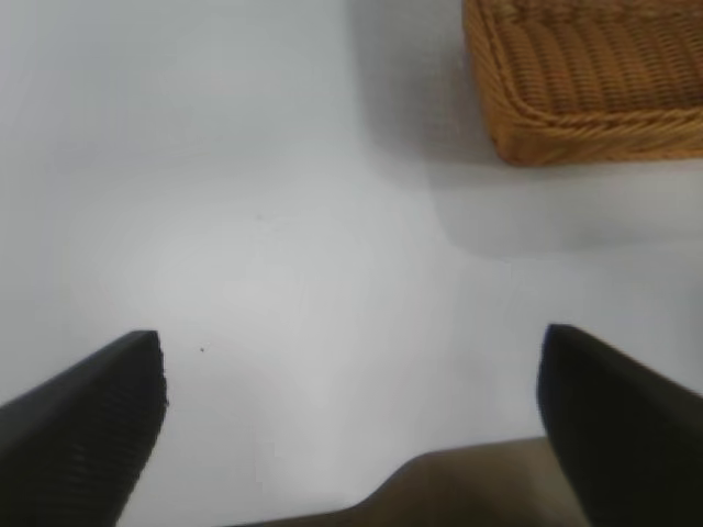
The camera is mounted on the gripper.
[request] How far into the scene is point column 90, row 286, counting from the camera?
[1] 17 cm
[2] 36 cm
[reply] [2]
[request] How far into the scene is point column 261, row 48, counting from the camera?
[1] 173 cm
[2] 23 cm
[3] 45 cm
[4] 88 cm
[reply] [3]
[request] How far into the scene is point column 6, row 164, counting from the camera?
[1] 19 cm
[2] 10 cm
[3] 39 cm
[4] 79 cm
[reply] [3]
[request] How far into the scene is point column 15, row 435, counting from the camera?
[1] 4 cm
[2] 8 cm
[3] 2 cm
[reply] [2]
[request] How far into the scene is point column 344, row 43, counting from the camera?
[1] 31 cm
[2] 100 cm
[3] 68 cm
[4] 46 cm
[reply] [4]
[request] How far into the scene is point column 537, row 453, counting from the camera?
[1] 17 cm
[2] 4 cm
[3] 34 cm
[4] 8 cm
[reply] [3]
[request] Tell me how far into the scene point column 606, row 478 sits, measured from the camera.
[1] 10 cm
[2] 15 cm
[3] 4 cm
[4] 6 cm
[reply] [1]
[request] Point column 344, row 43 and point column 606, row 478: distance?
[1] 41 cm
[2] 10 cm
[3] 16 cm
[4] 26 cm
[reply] [1]
